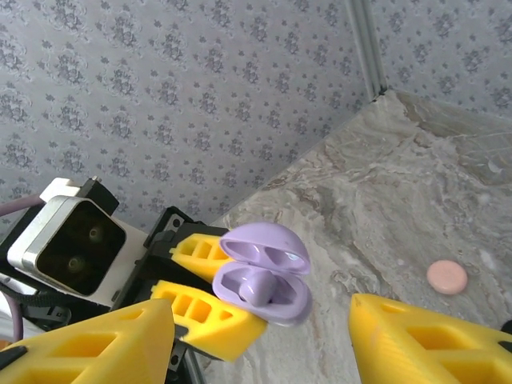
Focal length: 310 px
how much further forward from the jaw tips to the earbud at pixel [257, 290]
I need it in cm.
3.7 cm
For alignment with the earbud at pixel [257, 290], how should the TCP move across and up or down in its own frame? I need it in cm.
left 0.1 cm, then down 2.7 cm
